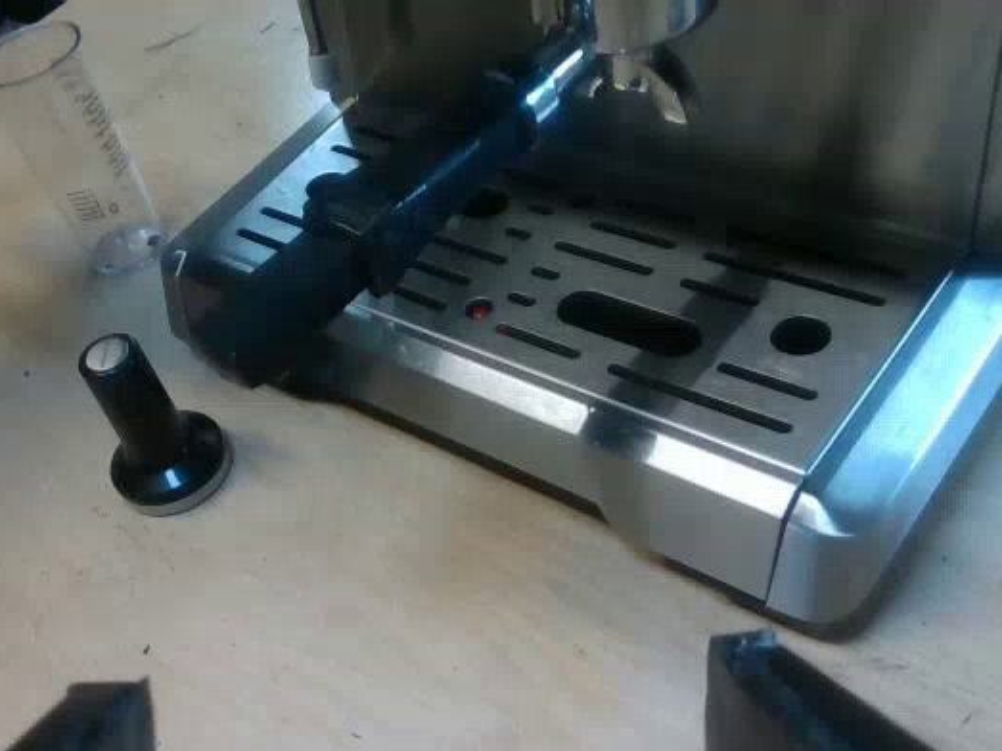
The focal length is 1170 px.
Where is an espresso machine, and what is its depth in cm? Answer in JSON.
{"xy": [849, 115], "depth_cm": 39.5}
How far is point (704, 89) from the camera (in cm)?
42.5
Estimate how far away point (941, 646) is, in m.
0.374
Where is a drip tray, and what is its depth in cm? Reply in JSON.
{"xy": [638, 439], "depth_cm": 38.4}
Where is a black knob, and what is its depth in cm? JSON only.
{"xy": [150, 451], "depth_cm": 47.8}
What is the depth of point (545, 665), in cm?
40.1
